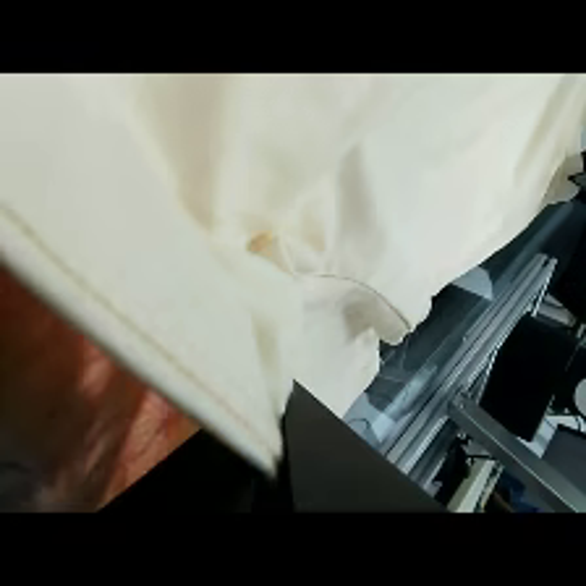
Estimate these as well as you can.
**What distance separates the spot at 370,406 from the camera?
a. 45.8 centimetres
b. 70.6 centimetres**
a.

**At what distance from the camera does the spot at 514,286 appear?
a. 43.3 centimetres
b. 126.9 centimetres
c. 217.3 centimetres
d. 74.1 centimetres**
d.

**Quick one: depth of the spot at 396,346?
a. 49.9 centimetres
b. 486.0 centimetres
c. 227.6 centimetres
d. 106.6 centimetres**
a.

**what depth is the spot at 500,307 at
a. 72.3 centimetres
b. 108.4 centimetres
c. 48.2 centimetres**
a.

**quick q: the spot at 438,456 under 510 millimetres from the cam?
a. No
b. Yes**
a.

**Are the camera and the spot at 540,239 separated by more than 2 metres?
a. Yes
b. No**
b.

